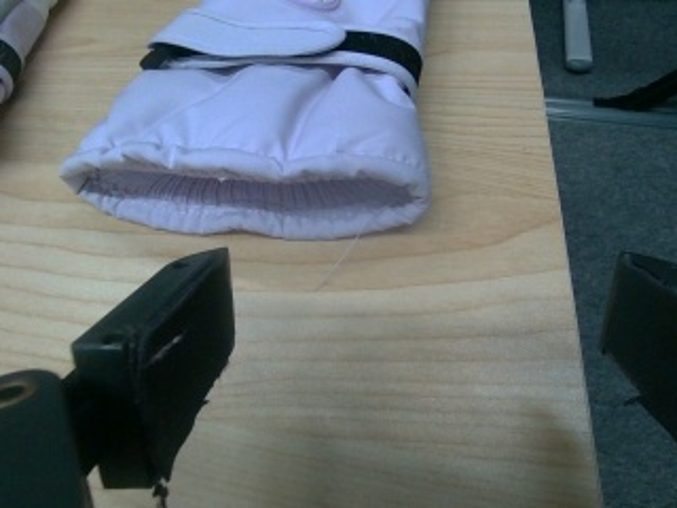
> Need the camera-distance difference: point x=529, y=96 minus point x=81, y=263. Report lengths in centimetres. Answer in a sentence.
Point x=529, y=96 sits deeper in the scene than point x=81, y=263, by 3 cm.
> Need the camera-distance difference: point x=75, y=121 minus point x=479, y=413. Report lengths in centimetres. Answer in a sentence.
Point x=75, y=121 sits deeper in the scene than point x=479, y=413, by 9 cm.
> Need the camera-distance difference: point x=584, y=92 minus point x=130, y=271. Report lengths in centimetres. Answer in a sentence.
Point x=584, y=92 sits deeper in the scene than point x=130, y=271, by 102 cm.
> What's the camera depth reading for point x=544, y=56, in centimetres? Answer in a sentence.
In camera coordinates, point x=544, y=56 has a depth of 129 cm.
